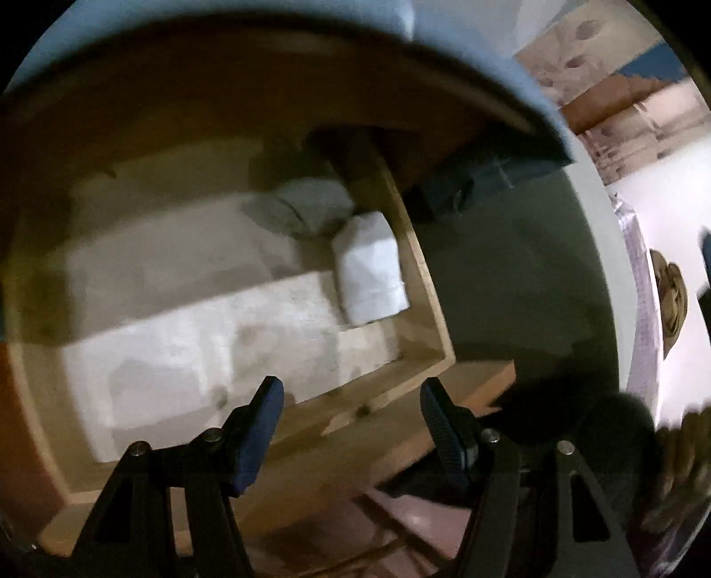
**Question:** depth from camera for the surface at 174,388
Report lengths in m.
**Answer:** 0.183 metres

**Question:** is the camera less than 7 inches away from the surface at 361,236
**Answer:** No

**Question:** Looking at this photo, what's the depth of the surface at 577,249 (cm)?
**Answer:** 18.7 centimetres

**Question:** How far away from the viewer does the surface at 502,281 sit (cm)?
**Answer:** 25.2 centimetres

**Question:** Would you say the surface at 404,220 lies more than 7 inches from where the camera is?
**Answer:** Yes

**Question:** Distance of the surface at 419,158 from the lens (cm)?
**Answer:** 24.2 centimetres

